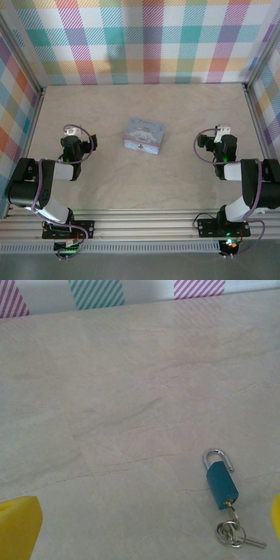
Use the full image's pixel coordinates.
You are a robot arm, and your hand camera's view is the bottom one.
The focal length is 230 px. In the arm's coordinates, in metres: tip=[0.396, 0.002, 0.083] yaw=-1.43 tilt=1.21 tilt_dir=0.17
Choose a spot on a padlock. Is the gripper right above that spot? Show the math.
Padlock: pixel (221, 484)
Where the gripper would land: (163, 552)
Offset right in the image ≈ 0.040 m
Offset up in the image ≈ 0.035 m
Image right, in the arm's axes = (cos(yaw), sin(yaw)) = (cos(-1.43), sin(-1.43)) = (0.140, -0.990)
Image up, in the arm's axes = (-sin(yaw), cos(yaw)) = (0.990, 0.140)
Move = offset right * image right + offset up * image up = 0.040 * (0.140, -0.990) + 0.035 * (0.990, 0.140) = (0.040, -0.035) m
New position = tip + move = (0.396, 0.002) + (0.040, -0.035) = (0.436, -0.033) m
Distance to move = sqrt(0.040^2 + (-0.035)^2) = 0.053 m
Lined up (within 0.02 m)? 0.053 >= 0.02, so no
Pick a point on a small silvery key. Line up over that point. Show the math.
Small silvery key: pixel (231, 510)
Where the gripper would land: (163, 552)
Offset right in the image ≈ 0.045 m
Offset up in the image ≈ 0.020 m
Image right, in the arm's axes = (cos(yaw), sin(yaw)) = (cos(-1.43), sin(-1.43)) = (0.140, -0.990)
Image up, in the arm's axes = (-sin(yaw), cos(yaw)) = (0.990, 0.140)
Move = offset right * image right + offset up * image up = 0.045 * (0.140, -0.990) + 0.020 * (0.990, 0.140) = (0.026, -0.042) m
New position = tip + move = (0.396, 0.002) + (0.026, -0.042) = (0.422, -0.040) m
Distance to move = sqrt(0.026^2 + (-0.042)^2) = 0.049 m
Lined up before moving (within 0.02 m)? 0.049 >= 0.02, so no
